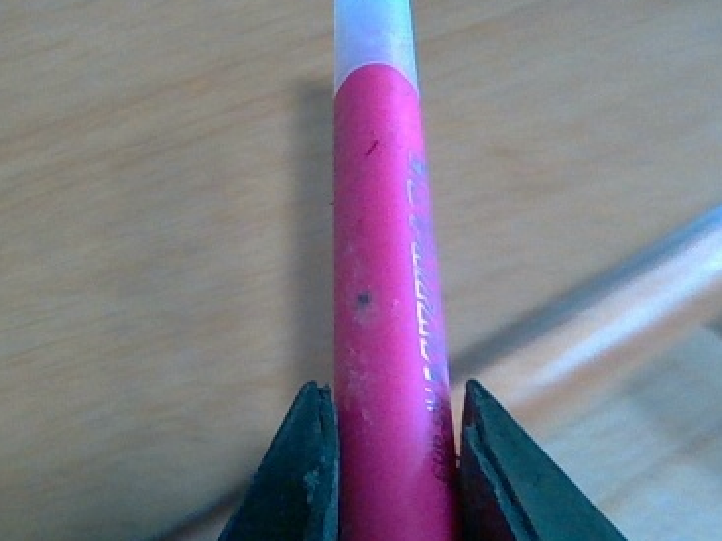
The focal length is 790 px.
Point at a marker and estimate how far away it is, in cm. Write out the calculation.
Pixel: (382, 331)
Opposite edges: (335, 341), (445, 338)
Size in the image = √((445 - 335)² + (341 - 338)²) = 110 px
Real size ≈ 1.5 cm
Depth = focal length · real size / size in the image = 790 · 1.5 / 110 = 10.8 cm
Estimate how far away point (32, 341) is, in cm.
14.3
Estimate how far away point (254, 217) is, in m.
0.166
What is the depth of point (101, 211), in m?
0.165
